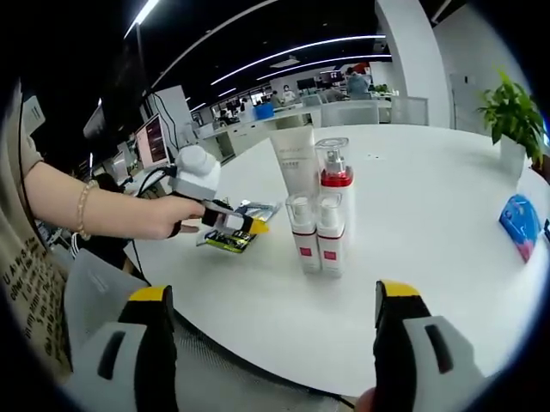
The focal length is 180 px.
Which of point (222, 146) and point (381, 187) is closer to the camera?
point (381, 187)

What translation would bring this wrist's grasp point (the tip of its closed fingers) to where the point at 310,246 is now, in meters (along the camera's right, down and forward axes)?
(0.032, -0.006, 0.079)

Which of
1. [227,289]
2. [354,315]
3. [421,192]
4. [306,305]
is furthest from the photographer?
[421,192]

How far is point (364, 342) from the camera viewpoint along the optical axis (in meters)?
0.136

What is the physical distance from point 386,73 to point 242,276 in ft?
18.790

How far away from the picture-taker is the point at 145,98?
1.398 feet

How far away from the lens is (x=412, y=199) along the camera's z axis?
294 millimetres

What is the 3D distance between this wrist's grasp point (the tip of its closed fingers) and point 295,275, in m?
0.132

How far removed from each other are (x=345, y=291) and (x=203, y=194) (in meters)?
0.241

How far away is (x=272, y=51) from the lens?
11.187ft

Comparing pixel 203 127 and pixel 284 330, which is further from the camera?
pixel 203 127

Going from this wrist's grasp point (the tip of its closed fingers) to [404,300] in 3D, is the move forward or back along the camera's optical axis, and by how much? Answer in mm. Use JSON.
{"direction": "back", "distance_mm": 63}

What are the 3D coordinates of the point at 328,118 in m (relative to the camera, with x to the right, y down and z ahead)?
(0.388, -0.616, 1.128)

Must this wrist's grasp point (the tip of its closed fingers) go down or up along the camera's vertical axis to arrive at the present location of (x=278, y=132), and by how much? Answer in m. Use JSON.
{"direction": "up", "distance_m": 0.145}

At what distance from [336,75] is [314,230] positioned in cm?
497.0

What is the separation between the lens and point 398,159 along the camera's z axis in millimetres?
449

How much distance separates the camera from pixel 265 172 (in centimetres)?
62.0

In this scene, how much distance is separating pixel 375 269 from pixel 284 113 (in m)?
2.922

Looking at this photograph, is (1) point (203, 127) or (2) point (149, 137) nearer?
(2) point (149, 137)

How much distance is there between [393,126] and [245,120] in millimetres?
2621

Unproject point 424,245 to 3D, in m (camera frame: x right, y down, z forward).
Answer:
(0.236, 0.063, 0.203)

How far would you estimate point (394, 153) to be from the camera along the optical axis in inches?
19.29

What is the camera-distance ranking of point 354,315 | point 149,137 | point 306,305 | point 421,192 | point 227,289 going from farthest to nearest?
point 149,137 → point 421,192 → point 227,289 → point 306,305 → point 354,315

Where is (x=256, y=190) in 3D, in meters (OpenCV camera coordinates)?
(-0.050, -0.044, 0.525)

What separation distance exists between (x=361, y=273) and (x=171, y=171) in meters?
0.309

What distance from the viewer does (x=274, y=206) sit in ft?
1.386

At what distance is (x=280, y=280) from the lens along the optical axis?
0.249 meters
